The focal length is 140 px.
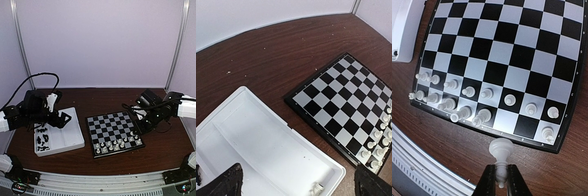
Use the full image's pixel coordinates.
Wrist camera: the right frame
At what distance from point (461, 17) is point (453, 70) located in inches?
3.66

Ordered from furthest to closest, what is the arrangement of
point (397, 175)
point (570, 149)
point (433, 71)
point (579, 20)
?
point (397, 175)
point (433, 71)
point (570, 149)
point (579, 20)

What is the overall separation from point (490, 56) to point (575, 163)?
0.755 feet

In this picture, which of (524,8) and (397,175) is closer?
(524,8)

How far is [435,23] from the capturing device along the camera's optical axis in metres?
0.22

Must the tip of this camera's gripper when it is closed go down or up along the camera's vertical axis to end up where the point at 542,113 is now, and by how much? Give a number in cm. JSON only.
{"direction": "up", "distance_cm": 3.1}

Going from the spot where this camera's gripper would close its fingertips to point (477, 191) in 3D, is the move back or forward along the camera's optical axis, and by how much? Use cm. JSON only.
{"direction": "back", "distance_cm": 3.2}

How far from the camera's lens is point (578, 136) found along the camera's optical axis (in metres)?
0.19

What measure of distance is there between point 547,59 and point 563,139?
0.396 feet

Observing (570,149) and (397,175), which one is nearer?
(570,149)

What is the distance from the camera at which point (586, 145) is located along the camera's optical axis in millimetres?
184

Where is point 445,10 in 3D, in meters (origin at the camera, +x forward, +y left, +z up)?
(0.210, 0.083, 0.160)

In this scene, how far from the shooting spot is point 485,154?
0.23 m

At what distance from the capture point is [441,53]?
217 millimetres

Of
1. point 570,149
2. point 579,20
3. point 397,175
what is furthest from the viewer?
point 397,175

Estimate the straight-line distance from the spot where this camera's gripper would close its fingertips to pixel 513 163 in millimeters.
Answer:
144

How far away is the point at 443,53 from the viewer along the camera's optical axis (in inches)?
8.51

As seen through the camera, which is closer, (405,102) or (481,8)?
(481,8)

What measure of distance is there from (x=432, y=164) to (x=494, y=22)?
304mm

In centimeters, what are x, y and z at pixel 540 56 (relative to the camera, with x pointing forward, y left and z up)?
(17.8, -7.0, 5.7)

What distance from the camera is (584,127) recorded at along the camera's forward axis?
18.4 cm

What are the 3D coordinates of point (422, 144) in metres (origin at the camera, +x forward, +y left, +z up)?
(0.268, 0.149, -0.102)

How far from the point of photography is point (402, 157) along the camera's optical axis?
29.0 centimetres

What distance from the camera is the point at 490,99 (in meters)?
0.20

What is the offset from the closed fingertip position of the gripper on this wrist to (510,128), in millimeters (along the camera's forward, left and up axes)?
(106, -22, 10)

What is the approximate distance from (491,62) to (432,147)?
20.7 cm

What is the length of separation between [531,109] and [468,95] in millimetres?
93
